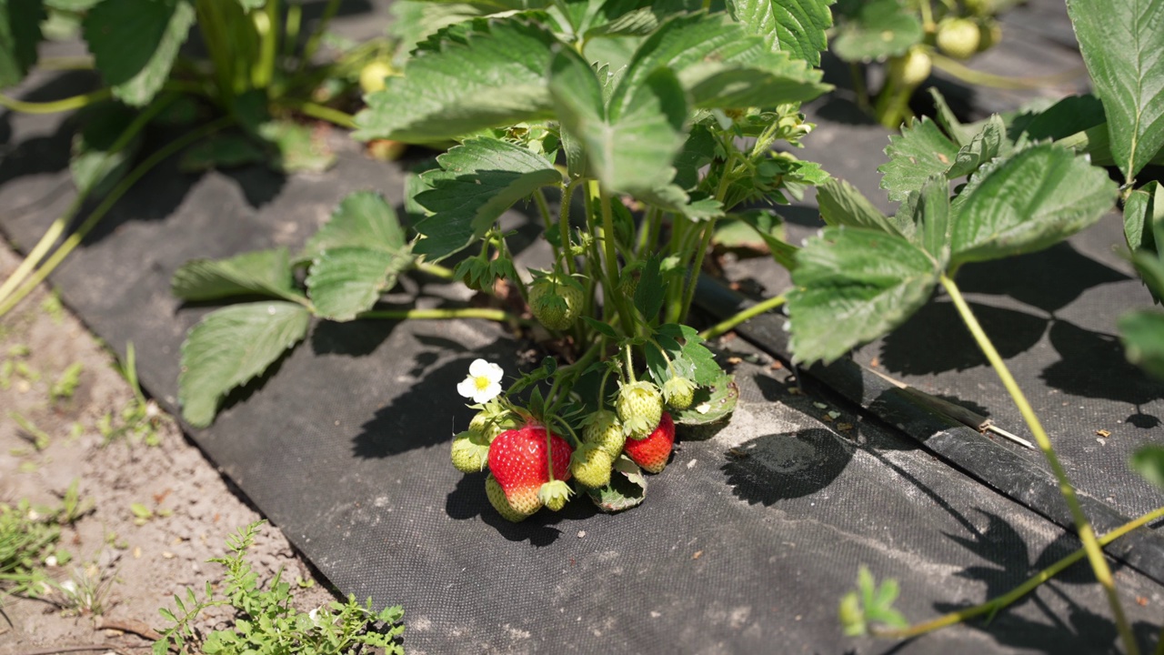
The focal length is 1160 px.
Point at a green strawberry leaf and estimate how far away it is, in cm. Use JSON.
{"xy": [720, 65], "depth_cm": 40.2}
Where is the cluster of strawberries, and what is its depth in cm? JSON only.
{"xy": [554, 456], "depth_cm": 48.8}
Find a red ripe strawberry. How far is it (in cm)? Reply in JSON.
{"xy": [526, 464], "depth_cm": 48.2}
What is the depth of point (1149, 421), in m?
0.521
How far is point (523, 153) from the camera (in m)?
0.498
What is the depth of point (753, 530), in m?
0.485
